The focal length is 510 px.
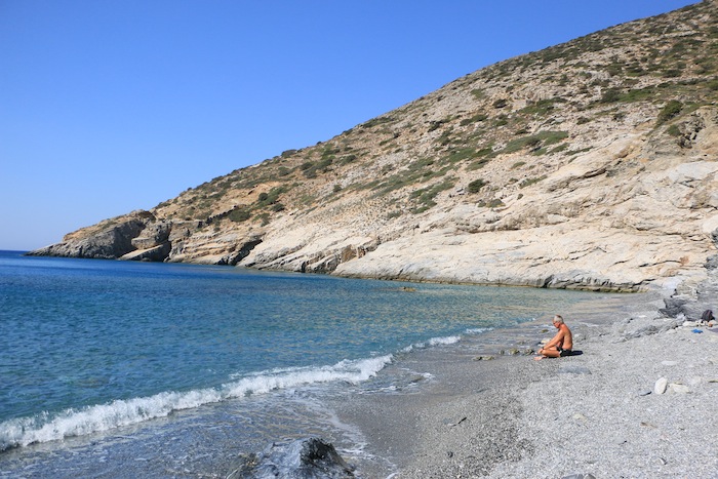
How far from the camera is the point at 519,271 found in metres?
37.1

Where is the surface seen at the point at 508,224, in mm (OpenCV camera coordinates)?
(12202, -1258, 41469)

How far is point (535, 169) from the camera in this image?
46688 millimetres

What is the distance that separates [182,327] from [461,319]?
1102cm

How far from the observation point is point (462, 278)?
39125 millimetres

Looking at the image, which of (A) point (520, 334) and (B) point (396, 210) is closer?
(A) point (520, 334)

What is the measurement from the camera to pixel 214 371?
11977 millimetres

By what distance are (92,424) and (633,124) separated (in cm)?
5213

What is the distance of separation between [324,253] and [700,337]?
138 ft

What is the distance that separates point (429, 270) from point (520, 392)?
32443mm

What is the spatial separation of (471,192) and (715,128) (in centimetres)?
1962

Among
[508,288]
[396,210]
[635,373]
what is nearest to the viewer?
[635,373]

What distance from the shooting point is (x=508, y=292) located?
32.4 m

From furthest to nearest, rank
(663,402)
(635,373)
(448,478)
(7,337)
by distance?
(7,337) → (635,373) → (663,402) → (448,478)

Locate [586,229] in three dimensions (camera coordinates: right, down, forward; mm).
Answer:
(16574, -748, 37000)

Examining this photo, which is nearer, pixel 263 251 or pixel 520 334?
pixel 520 334

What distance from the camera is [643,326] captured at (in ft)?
47.1

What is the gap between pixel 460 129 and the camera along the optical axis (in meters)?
70.4

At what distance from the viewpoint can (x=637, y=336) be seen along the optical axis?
45.0 ft

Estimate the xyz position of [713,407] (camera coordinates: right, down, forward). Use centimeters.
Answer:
(457, 217, 655)

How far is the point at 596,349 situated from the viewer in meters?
13.1

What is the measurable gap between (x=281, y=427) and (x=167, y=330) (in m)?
10.6

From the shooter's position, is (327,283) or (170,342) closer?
(170,342)
